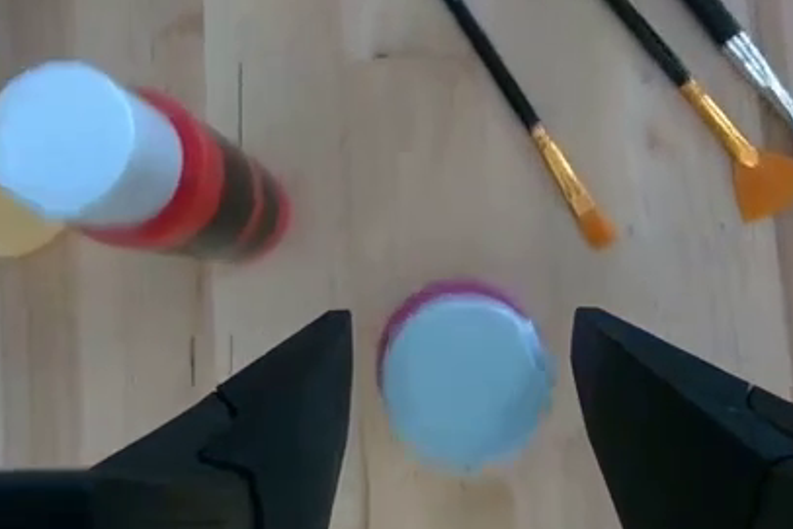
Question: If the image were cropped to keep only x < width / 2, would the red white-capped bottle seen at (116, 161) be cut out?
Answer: No.

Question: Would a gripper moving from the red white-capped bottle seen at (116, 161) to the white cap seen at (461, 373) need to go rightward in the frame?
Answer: Yes.

